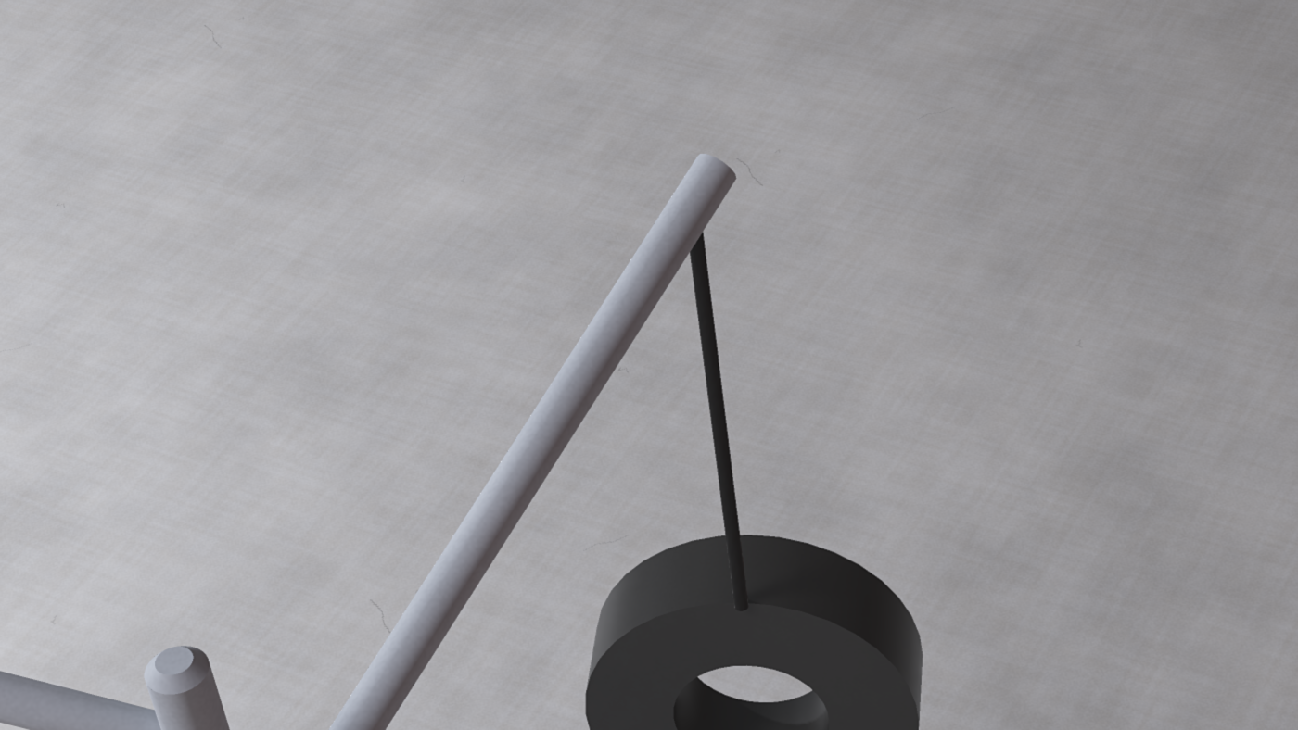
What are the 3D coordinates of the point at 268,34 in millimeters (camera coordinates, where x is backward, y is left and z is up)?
(-1164, 155, 135)

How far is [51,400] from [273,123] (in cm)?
16.8

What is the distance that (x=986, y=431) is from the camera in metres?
0.940

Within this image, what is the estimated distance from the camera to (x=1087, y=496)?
912 millimetres

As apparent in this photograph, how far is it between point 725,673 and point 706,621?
1.014 ft

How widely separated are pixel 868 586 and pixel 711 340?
0.084 meters

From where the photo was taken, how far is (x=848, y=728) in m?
0.582

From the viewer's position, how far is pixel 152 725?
42.9 centimetres

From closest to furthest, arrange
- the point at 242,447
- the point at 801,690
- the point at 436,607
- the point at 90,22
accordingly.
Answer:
1. the point at 436,607
2. the point at 801,690
3. the point at 242,447
4. the point at 90,22

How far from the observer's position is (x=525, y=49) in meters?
1.136

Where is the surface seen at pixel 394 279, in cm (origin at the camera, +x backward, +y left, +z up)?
(-103.4, 9.2, 3.1)

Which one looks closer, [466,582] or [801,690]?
[466,582]

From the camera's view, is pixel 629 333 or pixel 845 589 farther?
pixel 845 589

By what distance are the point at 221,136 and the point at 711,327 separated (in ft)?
2.072

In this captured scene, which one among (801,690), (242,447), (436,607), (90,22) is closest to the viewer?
(436,607)

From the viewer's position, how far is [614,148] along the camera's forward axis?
108.0 cm

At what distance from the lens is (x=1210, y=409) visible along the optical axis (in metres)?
0.936

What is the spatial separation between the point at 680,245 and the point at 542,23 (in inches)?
26.37

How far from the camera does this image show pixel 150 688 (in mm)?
419

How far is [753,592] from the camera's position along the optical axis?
563 mm

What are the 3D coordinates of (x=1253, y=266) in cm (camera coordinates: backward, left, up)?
(-98.8, -20.9, 3.4)

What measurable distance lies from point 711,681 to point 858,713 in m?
0.293
